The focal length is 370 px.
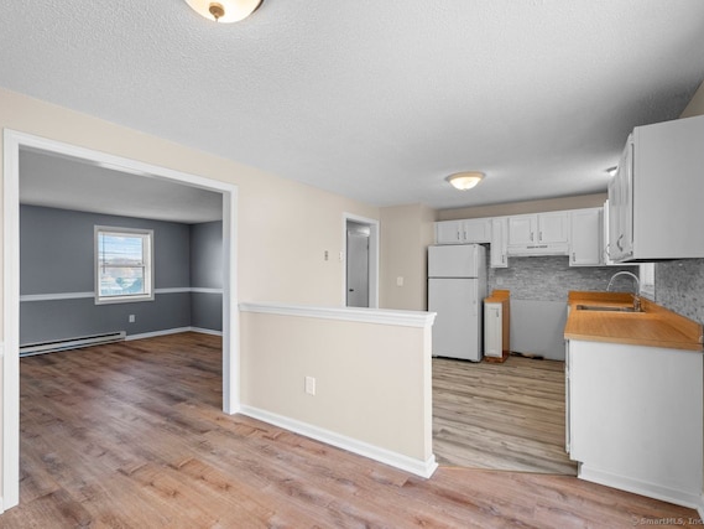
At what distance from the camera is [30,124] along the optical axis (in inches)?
79.7

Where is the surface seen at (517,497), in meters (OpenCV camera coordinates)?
(0.92, 1.29, 2.08)

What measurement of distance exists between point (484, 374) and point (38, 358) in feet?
20.2

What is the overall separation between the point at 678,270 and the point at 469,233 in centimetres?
305

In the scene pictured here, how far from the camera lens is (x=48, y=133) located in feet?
6.89

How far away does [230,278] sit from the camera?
321 centimetres

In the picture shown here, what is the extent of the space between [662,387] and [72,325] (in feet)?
24.2

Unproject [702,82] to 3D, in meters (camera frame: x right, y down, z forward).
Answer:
(1.81, -0.95, 1.98)

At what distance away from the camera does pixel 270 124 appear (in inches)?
97.1

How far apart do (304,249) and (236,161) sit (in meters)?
1.24

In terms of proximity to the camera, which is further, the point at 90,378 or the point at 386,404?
the point at 90,378

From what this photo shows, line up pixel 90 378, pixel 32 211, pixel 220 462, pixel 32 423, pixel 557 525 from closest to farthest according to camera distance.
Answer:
1. pixel 557 525
2. pixel 220 462
3. pixel 32 423
4. pixel 90 378
5. pixel 32 211

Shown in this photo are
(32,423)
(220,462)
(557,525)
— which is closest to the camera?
(557,525)

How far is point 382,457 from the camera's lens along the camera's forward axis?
2.45m

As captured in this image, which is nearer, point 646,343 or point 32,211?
point 646,343

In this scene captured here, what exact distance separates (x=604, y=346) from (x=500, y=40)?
1.75 m

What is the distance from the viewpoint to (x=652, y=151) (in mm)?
1945

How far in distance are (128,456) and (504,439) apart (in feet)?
8.82

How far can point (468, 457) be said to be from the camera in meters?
2.52

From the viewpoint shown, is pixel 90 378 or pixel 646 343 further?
pixel 90 378

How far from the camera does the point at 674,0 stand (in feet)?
4.49

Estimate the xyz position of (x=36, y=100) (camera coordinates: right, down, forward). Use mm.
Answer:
(-1810, -936, 2042)

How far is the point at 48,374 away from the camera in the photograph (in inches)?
172
